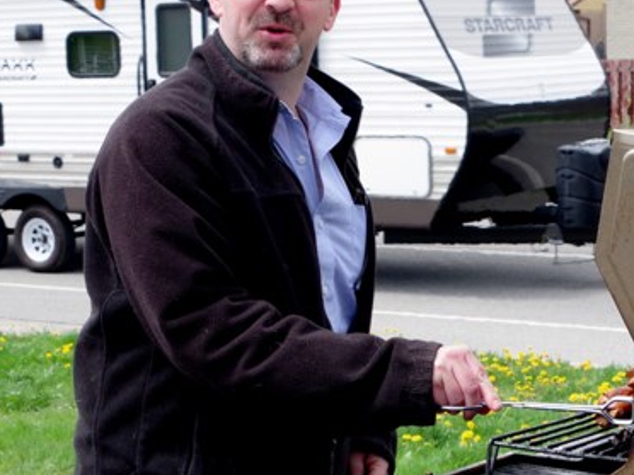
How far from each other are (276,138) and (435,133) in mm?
10879

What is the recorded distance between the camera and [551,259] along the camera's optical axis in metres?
15.9

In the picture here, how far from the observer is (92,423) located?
267 cm

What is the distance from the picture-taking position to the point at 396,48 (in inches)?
539

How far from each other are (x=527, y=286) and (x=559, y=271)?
1035mm

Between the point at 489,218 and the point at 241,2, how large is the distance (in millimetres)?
11378

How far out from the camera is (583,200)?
42.7 ft

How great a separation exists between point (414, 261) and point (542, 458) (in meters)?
13.6

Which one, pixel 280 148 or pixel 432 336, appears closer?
pixel 280 148

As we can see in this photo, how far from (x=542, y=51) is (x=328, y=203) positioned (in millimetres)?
11846

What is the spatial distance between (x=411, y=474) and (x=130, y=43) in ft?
29.2

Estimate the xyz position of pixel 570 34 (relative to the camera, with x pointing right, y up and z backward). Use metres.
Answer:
(2.18, 1.74, -14.74)

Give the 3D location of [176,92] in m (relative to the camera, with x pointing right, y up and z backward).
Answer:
(-0.21, 0.21, -2.53)

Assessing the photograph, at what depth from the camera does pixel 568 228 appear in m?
13.2

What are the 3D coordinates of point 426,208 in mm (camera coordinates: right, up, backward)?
(868, 227, -13436)

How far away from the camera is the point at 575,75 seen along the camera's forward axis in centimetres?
1438

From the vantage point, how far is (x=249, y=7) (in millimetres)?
2578

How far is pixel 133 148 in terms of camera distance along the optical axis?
97.9 inches

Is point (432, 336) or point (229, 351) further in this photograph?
point (432, 336)

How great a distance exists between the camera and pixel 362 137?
13.6 meters

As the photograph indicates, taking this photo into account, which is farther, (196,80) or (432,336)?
(432,336)
